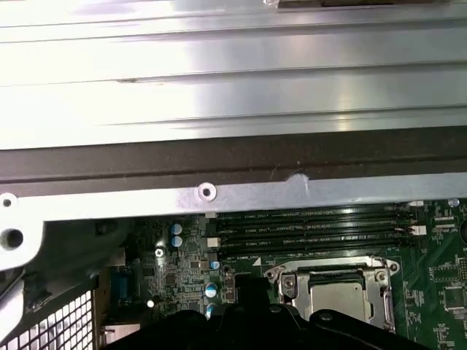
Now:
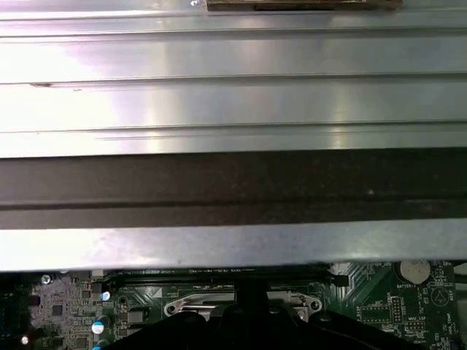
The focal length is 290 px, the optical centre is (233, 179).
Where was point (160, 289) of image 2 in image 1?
[259, 258]
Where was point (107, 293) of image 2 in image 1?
[217, 262]
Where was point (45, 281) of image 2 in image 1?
[158, 254]
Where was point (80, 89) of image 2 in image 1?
[162, 83]
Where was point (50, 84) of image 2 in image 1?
[136, 80]
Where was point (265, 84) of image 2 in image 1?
[333, 74]
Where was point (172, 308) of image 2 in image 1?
[270, 274]
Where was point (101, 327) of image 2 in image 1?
[214, 291]
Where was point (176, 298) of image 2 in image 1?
[274, 265]
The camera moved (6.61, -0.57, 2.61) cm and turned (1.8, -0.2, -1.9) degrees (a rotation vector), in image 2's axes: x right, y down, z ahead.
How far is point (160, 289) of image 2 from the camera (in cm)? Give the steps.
Match in image 1: (259, 258)
Lens distortion: small
Corrected for the turn = (259, 258) rotated by (-1.8, 0.2, 1.9) degrees = (257, 269)
Shift in x = 257 - 160 = 97 px
Pixels from centre = 257 - 233 = 24 px
Depth = (focal length * move right - pixels from centre * move ahead) / shift = (290 * 6.61 - 24 * 2.61) / 97 = (1916.9 - 62.64) / 97 = 1854.26 / 97 = 19.1 cm
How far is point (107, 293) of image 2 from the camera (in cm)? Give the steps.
Match in image 1: (217, 262)
Lens distortion: small
Corrected for the turn = (217, 262) rotated by (-1.8, 0.2, 1.9) degrees = (215, 271)
Shift in x = 215 - 107 = 108 px
Pixels from centre = 215 - 233 = -18 px
Depth = (focal length * move right - pixels from centre * move ahead) / shift = (290 * 6.61 - (-18) * 2.61) / 108 = (1916.9 - (-46.98)) / 108 = 1963.88 / 108 = 18.2 cm
